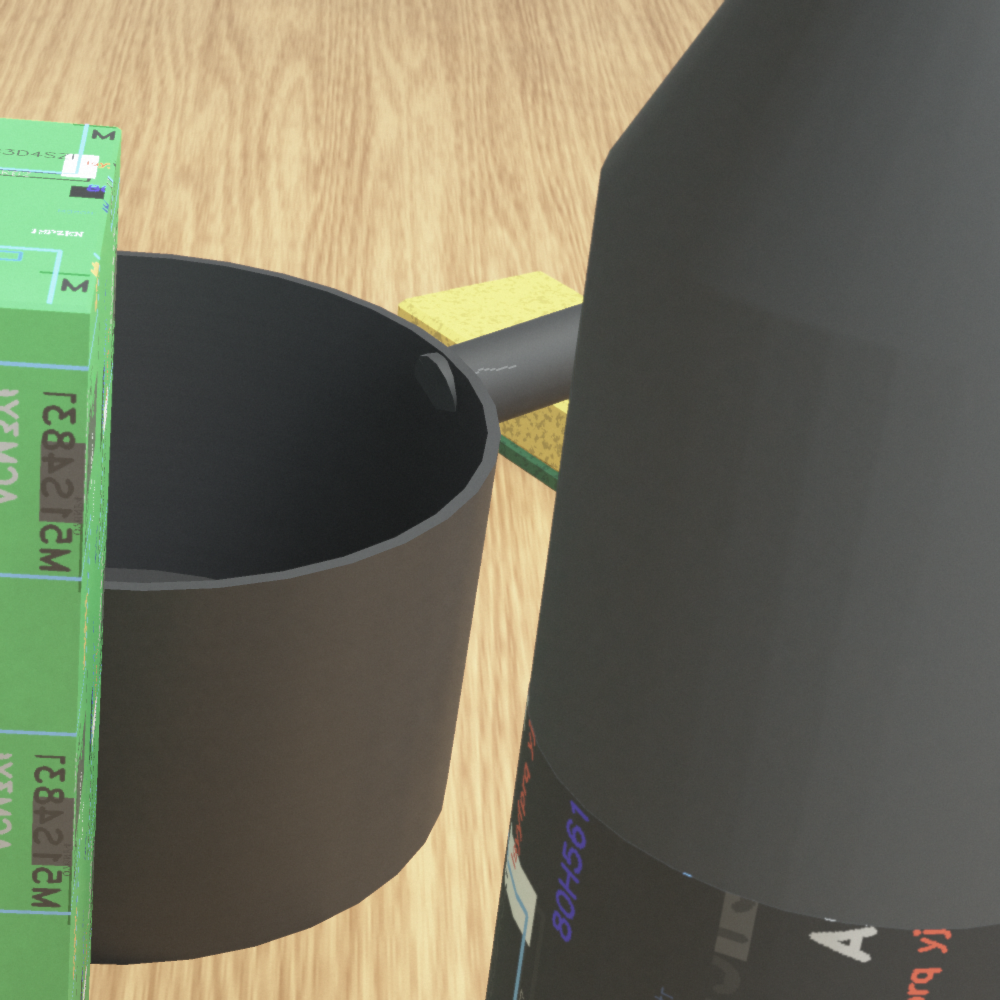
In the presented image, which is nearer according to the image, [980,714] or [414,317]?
[980,714]

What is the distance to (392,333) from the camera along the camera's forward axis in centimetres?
59.2

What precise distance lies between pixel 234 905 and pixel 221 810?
0.027 meters

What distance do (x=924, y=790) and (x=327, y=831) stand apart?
9.80 inches

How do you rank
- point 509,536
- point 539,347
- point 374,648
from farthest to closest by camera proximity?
1. point 509,536
2. point 539,347
3. point 374,648

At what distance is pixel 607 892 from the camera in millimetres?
312

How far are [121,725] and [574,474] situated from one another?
0.655ft

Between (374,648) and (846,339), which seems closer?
(846,339)

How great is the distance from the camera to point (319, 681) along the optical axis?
1.617 ft

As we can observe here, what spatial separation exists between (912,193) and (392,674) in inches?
10.49

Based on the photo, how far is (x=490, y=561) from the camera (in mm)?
683

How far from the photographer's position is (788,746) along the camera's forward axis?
288 millimetres

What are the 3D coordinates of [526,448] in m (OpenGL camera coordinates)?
(0.008, 0.016, -0.730)

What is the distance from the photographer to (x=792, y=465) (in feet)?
0.893

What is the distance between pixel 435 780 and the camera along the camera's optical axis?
21.78 inches

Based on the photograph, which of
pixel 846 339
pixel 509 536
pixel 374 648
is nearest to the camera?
pixel 846 339

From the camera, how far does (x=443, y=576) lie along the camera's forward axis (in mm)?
512

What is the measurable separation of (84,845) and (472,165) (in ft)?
1.932

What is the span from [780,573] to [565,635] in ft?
0.138

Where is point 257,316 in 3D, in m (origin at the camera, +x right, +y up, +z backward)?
(-0.062, 0.047, -0.612)

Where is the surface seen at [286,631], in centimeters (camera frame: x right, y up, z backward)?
(-4.3, -2.7, -48.1)

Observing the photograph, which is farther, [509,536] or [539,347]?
[509,536]

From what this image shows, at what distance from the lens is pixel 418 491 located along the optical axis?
596 mm
